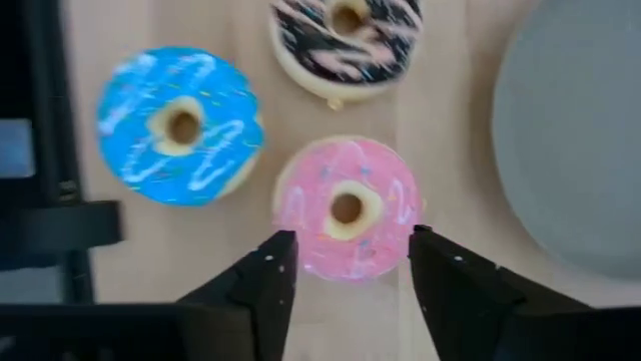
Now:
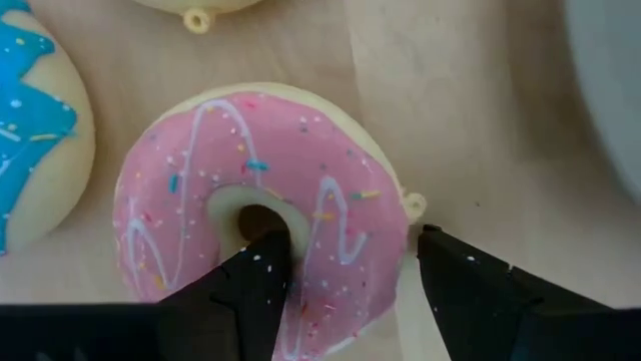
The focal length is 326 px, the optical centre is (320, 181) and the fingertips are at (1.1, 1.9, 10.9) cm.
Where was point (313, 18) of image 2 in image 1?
[380, 108]
